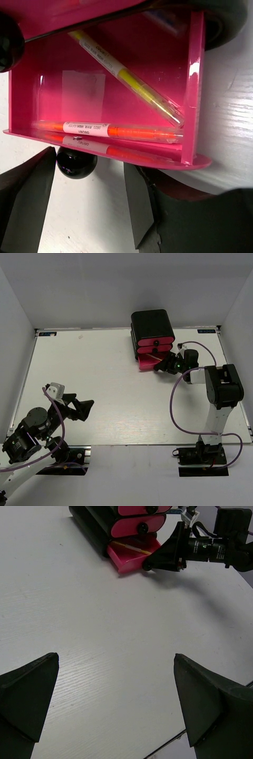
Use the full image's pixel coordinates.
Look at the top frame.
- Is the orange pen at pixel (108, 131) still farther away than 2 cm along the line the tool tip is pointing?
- No.
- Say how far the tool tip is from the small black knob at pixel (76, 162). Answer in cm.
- 1.2 cm.
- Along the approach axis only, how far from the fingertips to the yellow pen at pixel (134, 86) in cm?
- 2.6 cm.
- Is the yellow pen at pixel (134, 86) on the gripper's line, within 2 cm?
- No.
